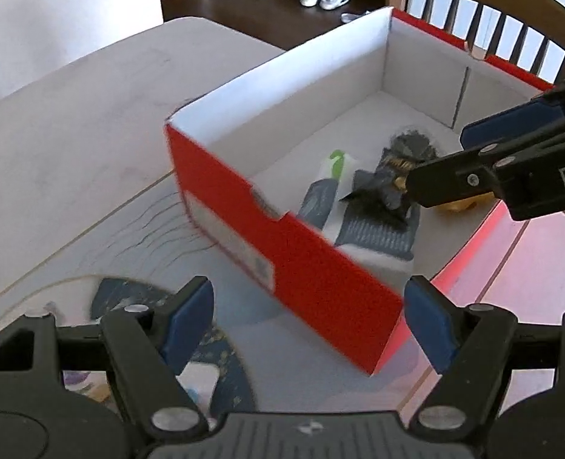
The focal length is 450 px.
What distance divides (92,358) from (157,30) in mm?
604

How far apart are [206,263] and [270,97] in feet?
0.482

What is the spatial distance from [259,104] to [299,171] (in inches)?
3.05

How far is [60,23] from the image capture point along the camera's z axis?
40.23 inches

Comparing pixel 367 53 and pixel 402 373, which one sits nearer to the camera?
pixel 402 373

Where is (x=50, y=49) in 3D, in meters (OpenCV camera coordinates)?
(-0.634, -0.462, 1.050)

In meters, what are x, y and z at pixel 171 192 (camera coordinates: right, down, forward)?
(-0.102, -0.032, 0.411)

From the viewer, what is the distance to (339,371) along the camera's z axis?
0.307 m

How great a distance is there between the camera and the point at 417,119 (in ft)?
1.525

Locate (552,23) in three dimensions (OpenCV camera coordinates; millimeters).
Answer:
(475, -353, 645)

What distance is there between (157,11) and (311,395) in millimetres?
1267

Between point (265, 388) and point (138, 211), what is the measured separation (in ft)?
0.637

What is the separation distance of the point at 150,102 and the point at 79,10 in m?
0.807

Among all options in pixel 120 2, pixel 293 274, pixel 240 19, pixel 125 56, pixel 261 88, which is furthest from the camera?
pixel 240 19

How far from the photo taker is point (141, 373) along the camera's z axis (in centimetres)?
7.7

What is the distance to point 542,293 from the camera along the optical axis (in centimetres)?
33.6

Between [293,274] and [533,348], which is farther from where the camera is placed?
[293,274]

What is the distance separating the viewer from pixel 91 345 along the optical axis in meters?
0.092

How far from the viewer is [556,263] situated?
353 mm

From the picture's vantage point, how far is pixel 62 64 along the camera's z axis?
3.618ft

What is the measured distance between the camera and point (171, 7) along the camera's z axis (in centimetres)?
207.4

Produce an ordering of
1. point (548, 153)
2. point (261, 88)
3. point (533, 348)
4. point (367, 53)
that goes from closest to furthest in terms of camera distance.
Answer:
point (533, 348) < point (548, 153) < point (261, 88) < point (367, 53)

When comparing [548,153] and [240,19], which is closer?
[548,153]
